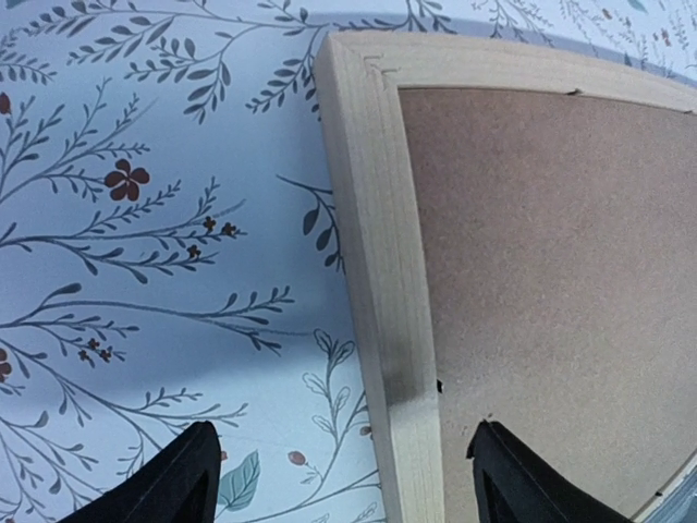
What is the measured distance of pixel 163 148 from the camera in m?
0.107

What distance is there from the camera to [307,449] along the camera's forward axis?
129 millimetres

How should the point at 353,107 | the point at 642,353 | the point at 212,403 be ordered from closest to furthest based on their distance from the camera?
the point at 353,107 < the point at 212,403 < the point at 642,353

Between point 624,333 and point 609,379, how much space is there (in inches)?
0.98

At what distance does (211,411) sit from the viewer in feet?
0.388

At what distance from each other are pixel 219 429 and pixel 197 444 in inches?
1.68

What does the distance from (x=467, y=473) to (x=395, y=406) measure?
0.209 ft

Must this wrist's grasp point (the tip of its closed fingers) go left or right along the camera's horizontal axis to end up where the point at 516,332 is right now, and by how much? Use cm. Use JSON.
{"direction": "right", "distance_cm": 6.6}

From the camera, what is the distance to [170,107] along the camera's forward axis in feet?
0.346

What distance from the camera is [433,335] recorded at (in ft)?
0.395

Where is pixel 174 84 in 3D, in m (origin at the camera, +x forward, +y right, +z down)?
(0.105, -0.056, -0.057)

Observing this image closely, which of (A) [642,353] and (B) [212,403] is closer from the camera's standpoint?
(B) [212,403]

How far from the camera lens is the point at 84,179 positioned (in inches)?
3.93

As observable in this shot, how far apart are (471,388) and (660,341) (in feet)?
0.491

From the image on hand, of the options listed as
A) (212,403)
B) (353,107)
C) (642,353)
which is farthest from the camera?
(642,353)

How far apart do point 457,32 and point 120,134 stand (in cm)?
13.4

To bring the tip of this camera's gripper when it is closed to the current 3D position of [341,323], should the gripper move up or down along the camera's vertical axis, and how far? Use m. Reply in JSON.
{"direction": "up", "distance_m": 0.029}

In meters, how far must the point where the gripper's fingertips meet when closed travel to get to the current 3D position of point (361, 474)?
0.058

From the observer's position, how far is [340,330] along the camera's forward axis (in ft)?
0.419

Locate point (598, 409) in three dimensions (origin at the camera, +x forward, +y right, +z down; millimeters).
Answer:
(152, 132, 80)

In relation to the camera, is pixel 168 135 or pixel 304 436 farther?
pixel 304 436

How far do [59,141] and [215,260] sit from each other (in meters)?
0.071

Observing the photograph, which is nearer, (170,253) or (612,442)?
(170,253)

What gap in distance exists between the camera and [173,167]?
108 millimetres

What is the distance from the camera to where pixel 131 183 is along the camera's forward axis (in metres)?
0.105

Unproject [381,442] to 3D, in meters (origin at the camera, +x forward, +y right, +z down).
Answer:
(0.123, 0.013, 0.067)

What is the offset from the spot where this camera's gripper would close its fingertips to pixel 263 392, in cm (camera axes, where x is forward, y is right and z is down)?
(2.9, -2.9, -0.4)
